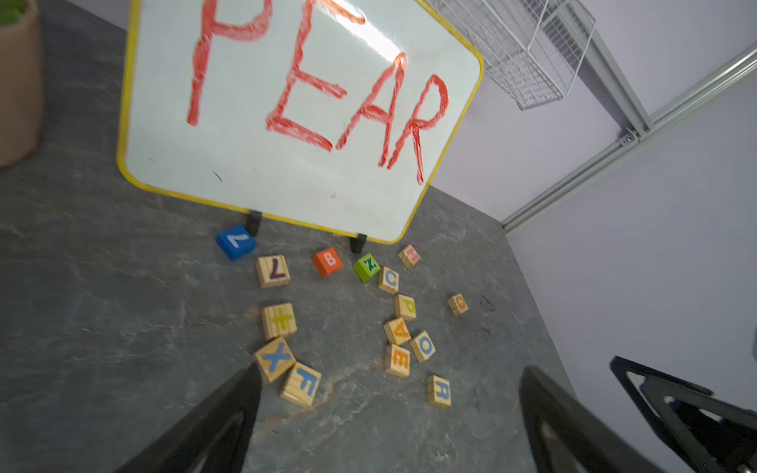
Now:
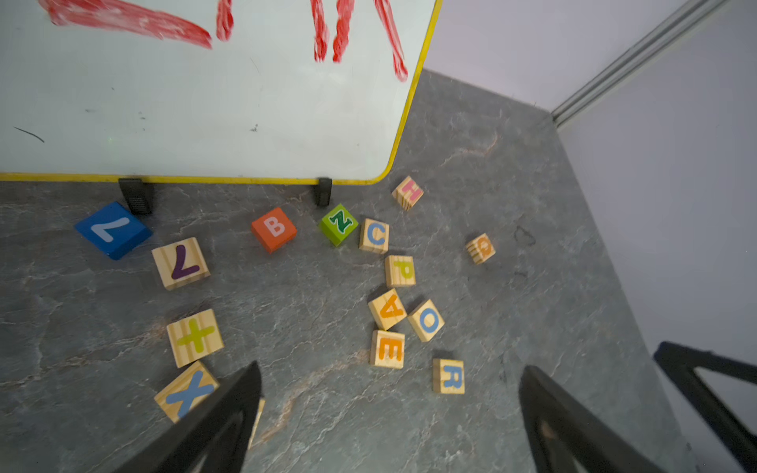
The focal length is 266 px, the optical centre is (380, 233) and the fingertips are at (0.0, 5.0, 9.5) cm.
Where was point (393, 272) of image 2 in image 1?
[401, 306]
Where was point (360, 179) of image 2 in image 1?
[383, 239]
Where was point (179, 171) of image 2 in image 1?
[281, 212]
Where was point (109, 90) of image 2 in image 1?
[269, 162]
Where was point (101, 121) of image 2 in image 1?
[257, 177]
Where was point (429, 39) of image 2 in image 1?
[438, 166]
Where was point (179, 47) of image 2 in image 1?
[315, 148]
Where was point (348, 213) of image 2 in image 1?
[374, 259]
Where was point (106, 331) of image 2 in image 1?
[223, 306]
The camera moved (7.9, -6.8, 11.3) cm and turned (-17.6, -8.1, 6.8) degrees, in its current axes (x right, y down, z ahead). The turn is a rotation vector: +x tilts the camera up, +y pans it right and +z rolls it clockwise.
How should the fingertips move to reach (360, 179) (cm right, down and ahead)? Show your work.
In image 1: (383, 239)
Lens distortion: small
Without the rotation = (383, 239) rotated by (17.6, 8.1, -6.8) degrees = (418, 152)
Parallax in x = 418 - 360 = 58 px
Pixels from centre = 418 - 380 = 38 px
Depth = (focal length * move right - pixels from centre * move ahead) / parallax = (266 * 7.9 - 38 * 11.3) / 58 = (2101.4 - 429.4) / 58 = 1672 / 58 = 28.8 cm
Right of the camera ~ -2.1 cm
Down from the camera ~ -5.5 cm
Offset = (right, down, depth) - fingertips = (-2.1, -5.5, 28.8) - (0.0, 5.0, 9.5) = (-2.1, -10.5, 19.3) cm
Between the fingers? no
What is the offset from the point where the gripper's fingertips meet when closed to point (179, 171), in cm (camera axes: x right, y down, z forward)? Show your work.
In image 1: (281, 212)
Lens distortion: small
Without the rotation = (281, 212) rotated by (17.6, 8.1, -6.8) degrees = (310, 138)
Parallax in x = 310 - 179 = 131 px
Pixels from centre = 310 - 380 = -70 px
Depth = (focal length * move right - pixels from centre * move ahead) / parallax = (266 * 7.9 - (-70) * 11.3) / 131 = (2101.4 - (-791)) / 131 = 2892.4 / 131 = 22.1 cm
Right of the camera ~ -16.8 cm
Down from the camera ~ -4.8 cm
Offset = (right, down, depth) - fingertips = (-16.8, -4.8, 22.1) - (0.0, 5.0, 9.5) = (-16.8, -9.8, 12.6) cm
Between the fingers? no
